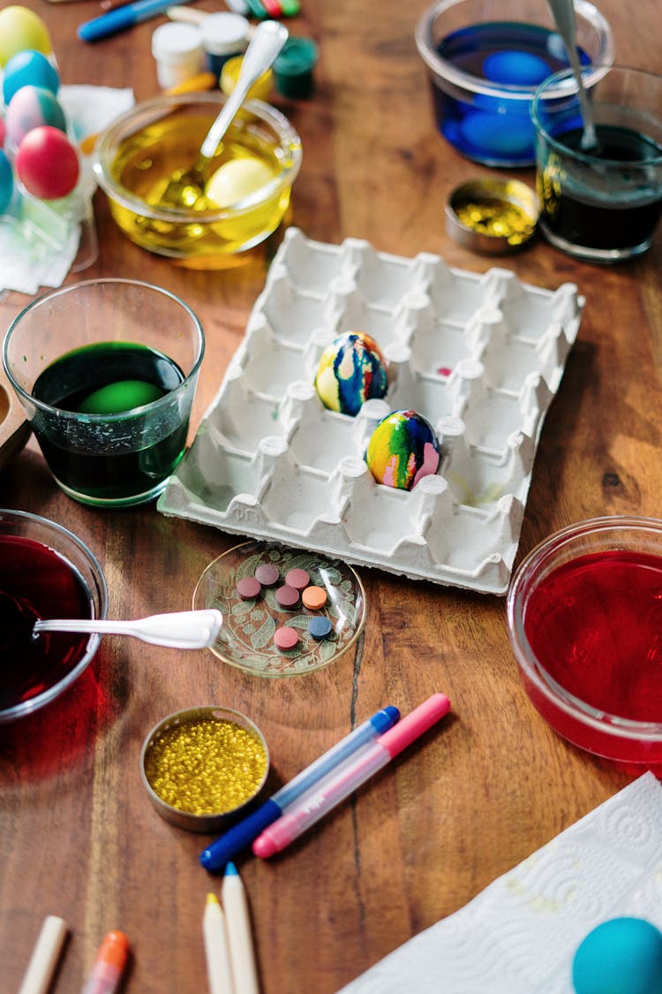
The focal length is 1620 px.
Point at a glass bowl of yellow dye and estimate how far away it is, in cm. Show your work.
Pixel: (229, 183)
Opposite edges: (95, 173), (294, 179)
Size in the image = √((294 - 95)² + (179 - 173)²) = 199 px
Real size ≈ 14.2 cm
Distance from the camera = focal length × real size / size in the image = 1620 × 14.2 / 199 = 115.6 cm
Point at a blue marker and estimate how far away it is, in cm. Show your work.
Pixel: (295, 790)
Opposite edges: (204, 866), (396, 709)
Size in the image = √((396 - 204)² + (866 - 709)²) = 248 px
Real size ≈ 13.1 cm
Distance from the camera = focal length × real size / size in the image = 1620 × 13.1 / 248 = 85.6 cm
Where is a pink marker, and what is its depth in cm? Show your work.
Pixel: (349, 777)
Opposite edges: (255, 853), (446, 698)
Size in the image = √((446 - 255)² + (853 - 698)²) = 246 px
Real size ≈ 13.1 cm
Distance from the camera = focal length × real size / size in the image = 1620 × 13.1 / 246 = 86.3 cm
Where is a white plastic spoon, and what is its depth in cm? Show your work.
Pixel: (148, 628)
Opposite edges: (34, 626), (220, 630)
Size in the image = √((220 - 34)² + (630 - 626)²) = 186 px
Real size ≈ 9.9 cm
Distance from the camera = focal length × real size / size in the image = 1620 × 9.9 / 186 = 86.2 cm
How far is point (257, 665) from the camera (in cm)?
91.2
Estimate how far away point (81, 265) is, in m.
1.135
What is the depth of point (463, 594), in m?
0.949
